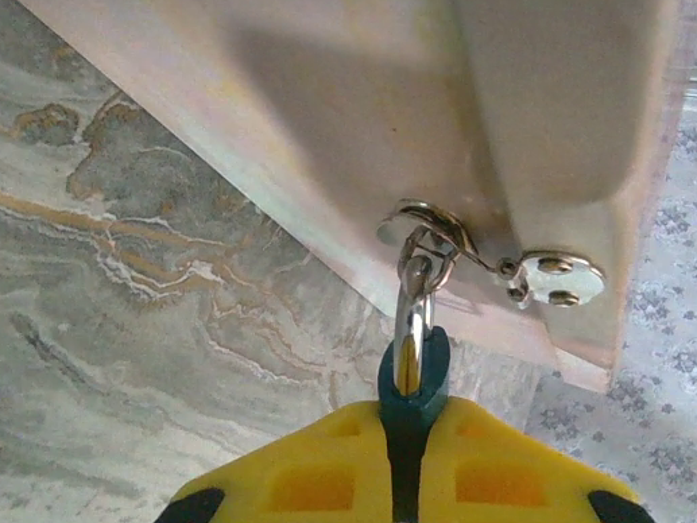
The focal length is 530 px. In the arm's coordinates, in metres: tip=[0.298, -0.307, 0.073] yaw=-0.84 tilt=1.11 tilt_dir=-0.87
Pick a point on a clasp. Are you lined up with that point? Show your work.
Clasp: at (430, 229)
Where the gripper would land if lowered vertically: (172, 344)
Offset right in the picture ≈ 0.006 m
Offset up in the picture ≈ 0.039 m
Picture right, in the arm's axes = (cos(yaw), sin(yaw)) = (cos(-0.84), sin(-0.84)) = (0.667, -0.745)
Picture up, in the arm's axes = (-sin(yaw), cos(yaw)) = (0.745, 0.667)
Move = offset right × picture right + offset up × picture up = 0.006 × (0.667, -0.745) + 0.039 × (0.745, 0.667) = (0.033, 0.022) m
New position = tip + move = (0.298, -0.307) + (0.033, 0.022) = (0.331, -0.285) m
Distance to move = √(0.033² + 0.022²) = 0.040 m
Lined up (within 0.02 m)? 0.040 ≥ 0.02, so no
